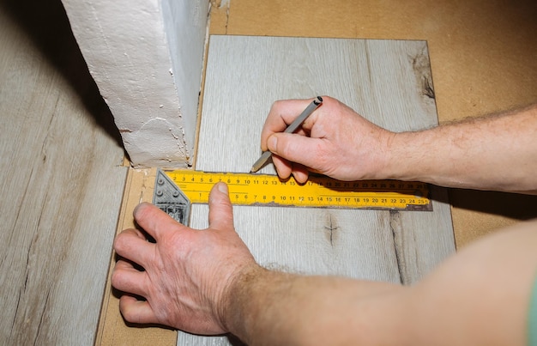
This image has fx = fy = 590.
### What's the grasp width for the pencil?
About 0.7 centimetres.

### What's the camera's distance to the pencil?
Close to 62.7 centimetres.

